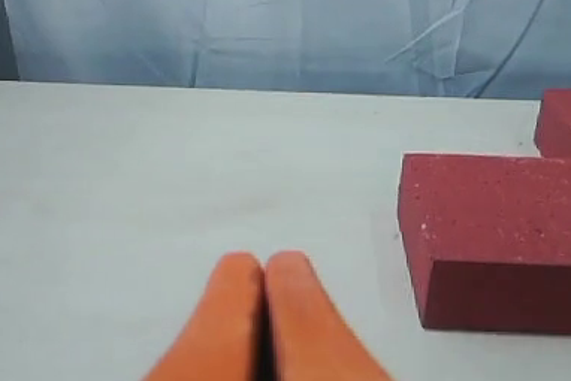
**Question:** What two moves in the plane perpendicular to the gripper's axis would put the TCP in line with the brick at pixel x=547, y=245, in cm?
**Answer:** right by 15.7 centimeters, down by 13.6 centimeters

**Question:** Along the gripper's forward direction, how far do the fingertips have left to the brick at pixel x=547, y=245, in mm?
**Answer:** roughly 250 millimeters

